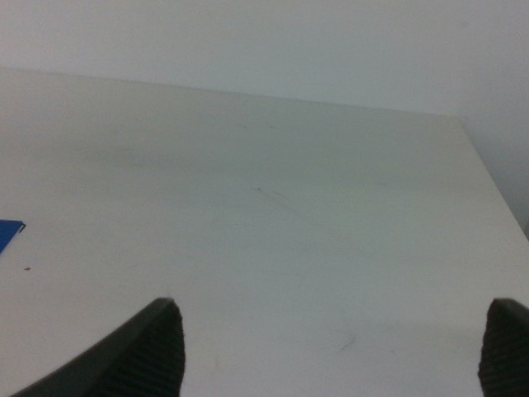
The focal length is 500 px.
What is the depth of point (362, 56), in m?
0.606
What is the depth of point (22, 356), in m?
0.268
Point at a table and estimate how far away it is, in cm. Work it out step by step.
Location: (289, 222)
Edges: (22, 231), (521, 231)
Size in pixels = 521 - 22 = 499 px
Real size ~ 39.7 cm
Depth = focal length * real size / size in pixels = 500 * 39.7 / 499 = 39.8 cm
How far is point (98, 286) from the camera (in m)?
0.319
